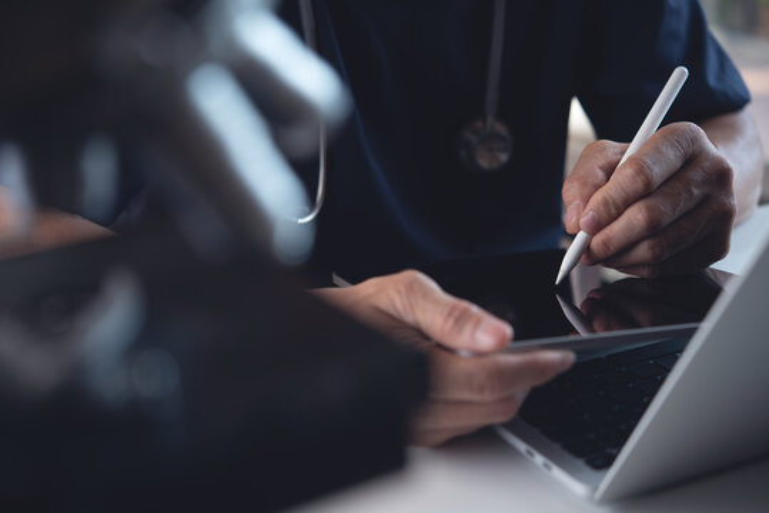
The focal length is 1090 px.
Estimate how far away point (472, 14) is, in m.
0.893
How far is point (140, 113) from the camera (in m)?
0.930
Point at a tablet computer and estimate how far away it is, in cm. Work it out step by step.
Position in the image: (569, 301)
Opposite edges: (335, 275), (706, 312)
Apparent size = √((706 − 335)² + (312 − 275)²) = 373 px
Physical size ≈ 22.2 cm
Depth = focal length × physical size / apparent size = 1090 × 22.2 / 373 = 64.9 cm
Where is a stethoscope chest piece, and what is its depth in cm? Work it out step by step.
Position in the image: (485, 146)
Opposite edges: (460, 153), (511, 138)
Apparent size = √((511 − 460)² + (153 − 138)²) = 53 px
Physical size ≈ 4.3 cm
Depth = focal length × physical size / apparent size = 1090 × 4.3 / 53 = 88.4 cm
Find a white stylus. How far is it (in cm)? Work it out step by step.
Position in the image: (632, 148)
Opposite edges: (555, 282), (684, 69)
Apparent size = √((684 − 555)² + (282 − 69)²) = 249 px
Physical size ≈ 16.0 cm
Depth = focal length × physical size / apparent size = 1090 × 16.0 / 249 = 70.0 cm
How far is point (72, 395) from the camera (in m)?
0.413
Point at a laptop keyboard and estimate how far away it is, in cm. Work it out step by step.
Position in the image: (601, 401)
Opposite edges: (545, 436), (688, 341)
Apparent size = √((688 − 545)² + (436 − 341)²) = 172 px
Physical size ≈ 9.2 cm
Depth = focal length × physical size / apparent size = 1090 × 9.2 / 172 = 58.3 cm
